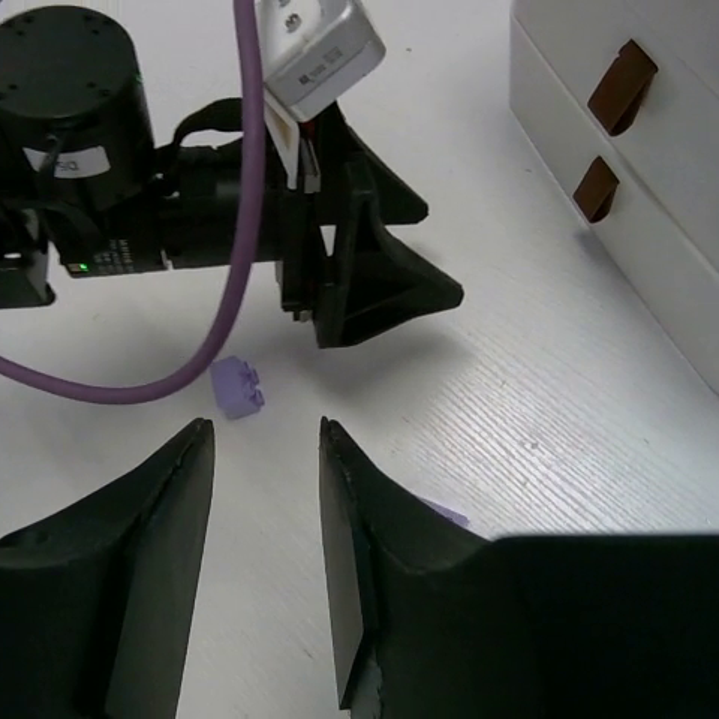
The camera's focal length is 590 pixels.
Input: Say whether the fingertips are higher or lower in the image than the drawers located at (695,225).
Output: lower
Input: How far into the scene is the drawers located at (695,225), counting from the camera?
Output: 25.6 centimetres
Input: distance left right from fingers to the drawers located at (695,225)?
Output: right by 18.4 centimetres
